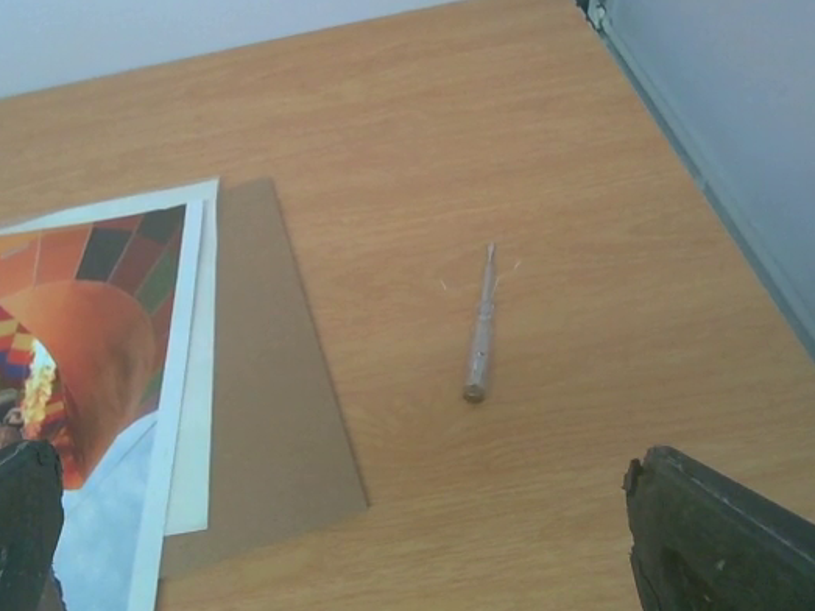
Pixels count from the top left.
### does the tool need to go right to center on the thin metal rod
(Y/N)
Y

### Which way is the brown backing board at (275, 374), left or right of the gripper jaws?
left

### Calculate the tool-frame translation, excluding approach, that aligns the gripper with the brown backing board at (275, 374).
4.8 cm left, then 18.5 cm down

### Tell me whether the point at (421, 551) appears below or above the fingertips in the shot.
below

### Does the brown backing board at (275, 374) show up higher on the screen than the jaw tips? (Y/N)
Y

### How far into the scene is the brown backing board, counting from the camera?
approximately 42.6 cm

